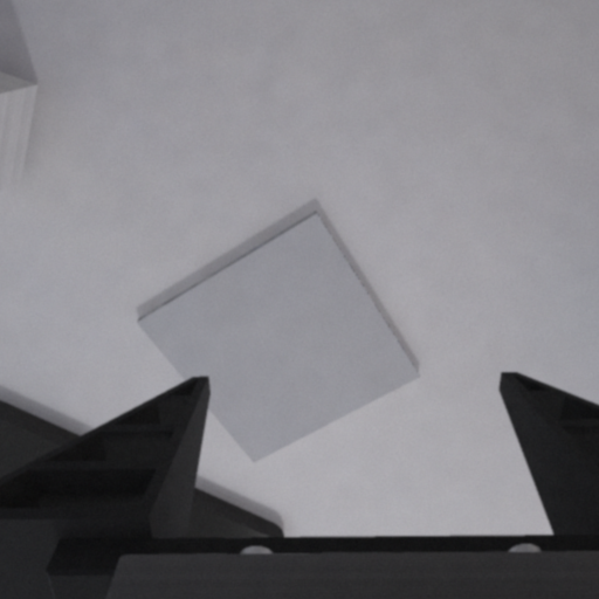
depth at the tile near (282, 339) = 9 inches
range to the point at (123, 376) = 9 inches
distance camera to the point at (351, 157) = 8 inches
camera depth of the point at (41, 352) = 9 inches
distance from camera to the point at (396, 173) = 8 inches
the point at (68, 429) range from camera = 9 inches
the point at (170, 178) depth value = 8 inches
